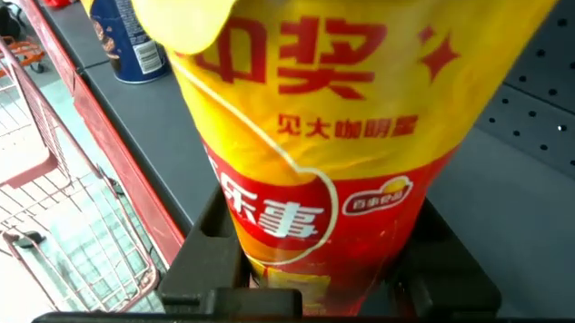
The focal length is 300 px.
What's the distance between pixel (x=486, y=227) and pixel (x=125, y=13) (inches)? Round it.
15 inches.
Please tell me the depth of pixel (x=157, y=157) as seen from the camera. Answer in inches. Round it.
10 inches.
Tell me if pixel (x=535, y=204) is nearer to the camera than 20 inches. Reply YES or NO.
YES.
